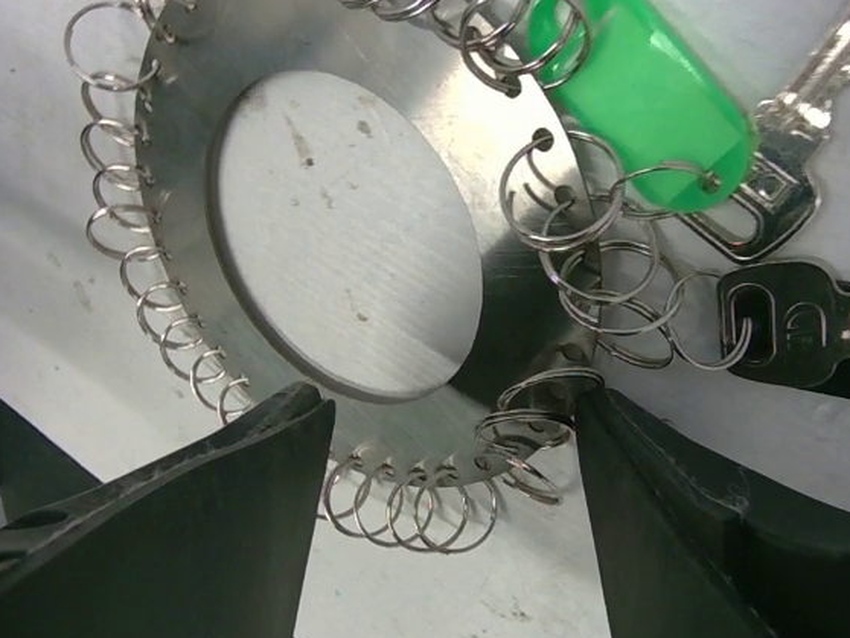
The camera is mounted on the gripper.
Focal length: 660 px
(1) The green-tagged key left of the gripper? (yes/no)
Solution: No.
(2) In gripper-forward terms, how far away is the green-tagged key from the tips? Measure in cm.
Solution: 2.0 centimetres.
